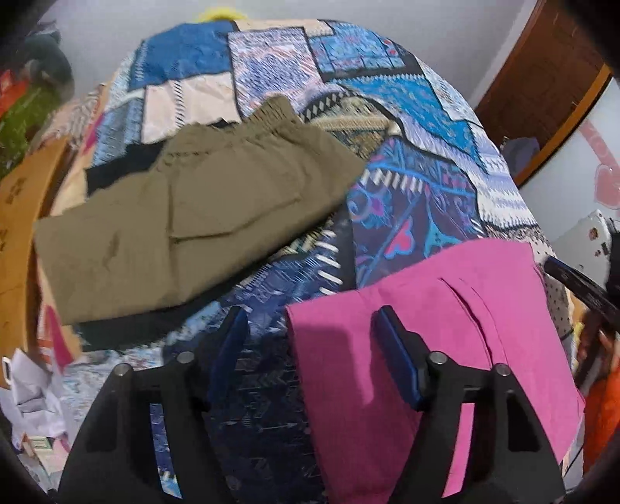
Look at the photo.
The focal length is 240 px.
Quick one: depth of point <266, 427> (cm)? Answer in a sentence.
As far as I can tell, point <266, 427> is 9.8 cm from the camera.
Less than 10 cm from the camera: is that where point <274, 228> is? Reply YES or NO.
NO
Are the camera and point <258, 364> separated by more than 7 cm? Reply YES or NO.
YES
